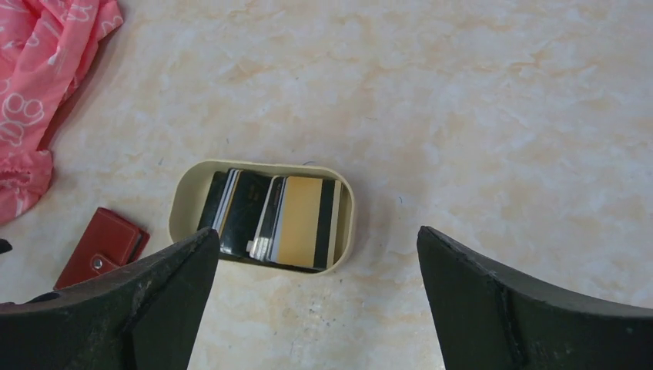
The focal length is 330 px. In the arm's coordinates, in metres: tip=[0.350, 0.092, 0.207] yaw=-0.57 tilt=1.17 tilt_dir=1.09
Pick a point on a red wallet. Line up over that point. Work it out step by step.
Red wallet: pixel (112, 243)
Spot straight below the gripper: (360, 263)
Error right in the image ≈ -0.278 m
Error up in the image ≈ 0.022 m
Image right, in the arm's axes = (cos(yaw), sin(yaw)) = (cos(-0.57), sin(-0.57)) = (0.842, -0.540)
Image up, in the arm's axes = (-sin(yaw), cos(yaw)) = (0.540, 0.842)
Move = error right × image right + error up × image up = -0.278 × (0.842, -0.540) + 0.022 × (0.540, 0.842) = (-0.222, 0.169) m
Target = tip + move = (0.350, 0.092) + (-0.222, 0.169) = (0.128, 0.261) m
Length of the move = √((-0.222)² + 0.169²) = 0.279 m
Lined up before the move (within 0.02 m)? 0.279 ≥ 0.02, so no
